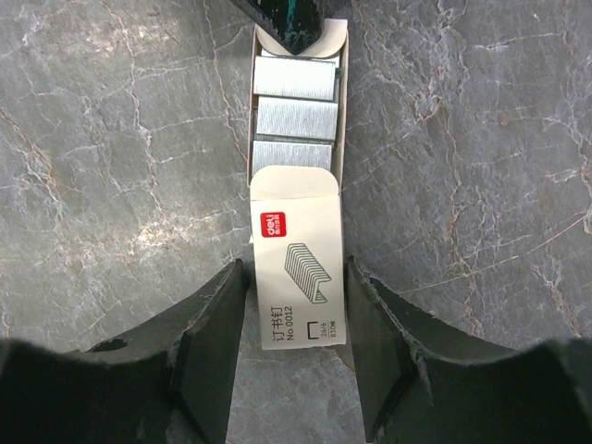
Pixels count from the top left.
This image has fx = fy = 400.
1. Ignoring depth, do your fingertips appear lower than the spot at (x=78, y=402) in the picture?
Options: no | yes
no
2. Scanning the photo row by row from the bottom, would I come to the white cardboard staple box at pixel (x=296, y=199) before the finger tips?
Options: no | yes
no
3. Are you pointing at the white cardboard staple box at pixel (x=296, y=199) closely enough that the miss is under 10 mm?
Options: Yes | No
No
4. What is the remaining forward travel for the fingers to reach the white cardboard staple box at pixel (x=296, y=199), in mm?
9 mm.
